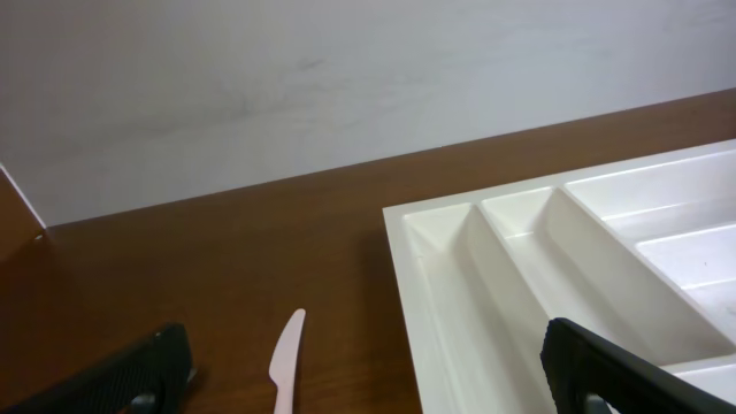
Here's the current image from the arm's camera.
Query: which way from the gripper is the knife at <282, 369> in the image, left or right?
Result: left
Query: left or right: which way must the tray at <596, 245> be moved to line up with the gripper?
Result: left
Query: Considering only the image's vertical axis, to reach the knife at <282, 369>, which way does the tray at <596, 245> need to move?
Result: down
